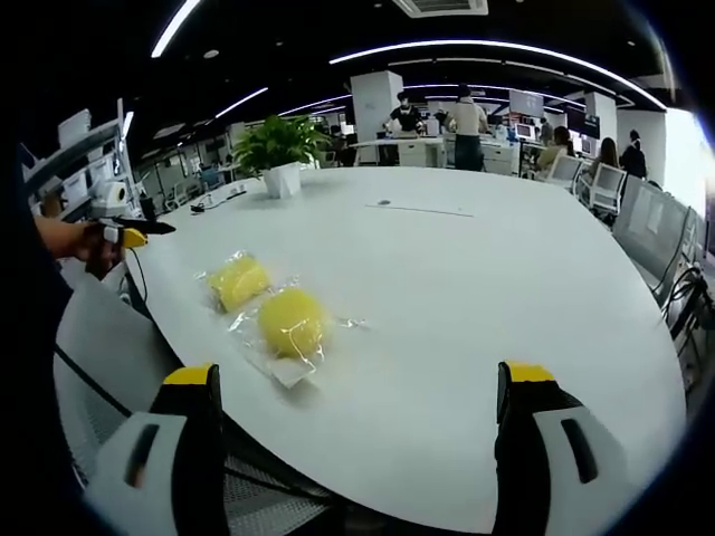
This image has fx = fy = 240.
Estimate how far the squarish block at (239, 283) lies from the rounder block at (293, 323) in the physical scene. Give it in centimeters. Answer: 15.3 centimeters
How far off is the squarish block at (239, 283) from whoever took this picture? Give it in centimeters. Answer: 33.1 centimeters
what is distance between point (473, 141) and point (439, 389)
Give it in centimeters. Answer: 282.9 centimeters
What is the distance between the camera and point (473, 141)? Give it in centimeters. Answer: 222.0 centimeters
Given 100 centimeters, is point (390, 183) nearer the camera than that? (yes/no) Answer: Yes
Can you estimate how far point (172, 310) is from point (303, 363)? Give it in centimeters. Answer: 31.3 centimeters
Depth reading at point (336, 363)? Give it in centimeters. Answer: 23.4 centimeters
